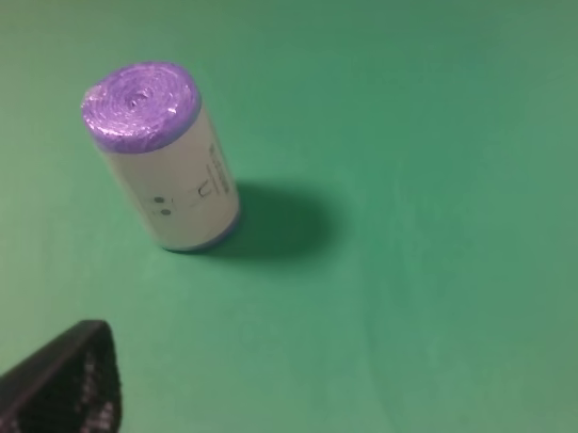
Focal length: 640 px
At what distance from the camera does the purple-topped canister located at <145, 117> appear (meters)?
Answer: About 0.349 m
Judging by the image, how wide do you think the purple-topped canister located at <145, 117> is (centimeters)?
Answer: About 6.1 cm
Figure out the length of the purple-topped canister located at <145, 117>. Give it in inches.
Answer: About 4.9 in
